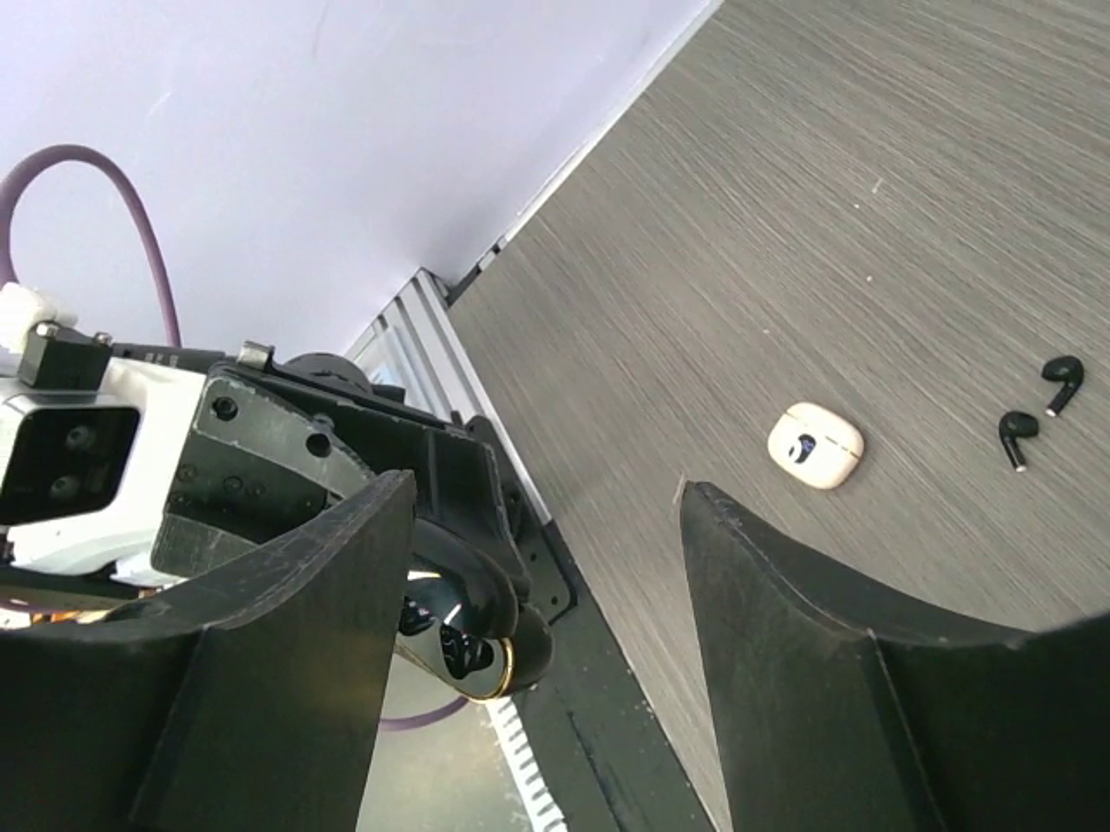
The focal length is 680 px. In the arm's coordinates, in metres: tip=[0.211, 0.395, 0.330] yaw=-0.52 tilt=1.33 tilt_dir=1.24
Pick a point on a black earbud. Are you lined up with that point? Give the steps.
Black earbud: at (1065, 368)
Spot straight below the gripper: (882, 618)
Error right in the picture ≈ 0.113 m
Error up in the picture ≈ 0.117 m
Picture right, in the arm's axes = (cos(yaw), sin(yaw)) = (cos(-0.52), sin(-0.52)) = (0.868, -0.497)
Picture up, in the arm's axes = (-sin(yaw), cos(yaw)) = (0.497, 0.868)
Move = error right * picture right + error up * picture up = 0.113 * (0.868, -0.497) + 0.117 * (0.497, 0.868) = (0.156, 0.045) m
Target = tip + move = (0.211, 0.395) + (0.156, 0.045) = (0.367, 0.440) m
Length of the move = sqrt(0.156^2 + 0.045^2) = 0.162 m
Lined up (within 0.02 m)? 0.162 >= 0.02, so no
